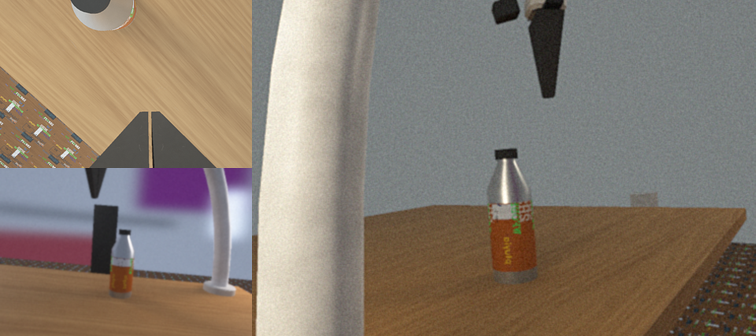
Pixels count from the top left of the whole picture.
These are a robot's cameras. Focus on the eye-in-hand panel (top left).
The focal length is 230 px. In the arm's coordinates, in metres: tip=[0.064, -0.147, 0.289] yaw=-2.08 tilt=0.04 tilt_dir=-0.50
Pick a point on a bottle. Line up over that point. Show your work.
Bottle: at (107, 16)
Going straight down, the gripper lands at: (148, 60)
Offset right in the image: about -0.035 m
Offset up in the image: about 0.059 m
Image right, in the arm's axes = (cos(yaw), sin(yaw)) = (cos(-2.08), sin(-2.08)) = (-0.487, -0.873)
Image up, in the arm's axes = (-sin(yaw), cos(yaw)) = (0.873, -0.487)
Move = offset right * image right + offset up * image up = -0.035 * (-0.487, -0.873) + 0.059 * (0.873, -0.487) = (0.069, 0.002) m
Target = tip + move = (0.064, -0.147) + (0.069, 0.002) = (0.133, -0.145) m
Distance to move = sqrt(0.069^2 + 0.002^2) = 0.069 m
Lined up before the move (within 0.02 m)? 0.069 >= 0.02, so no
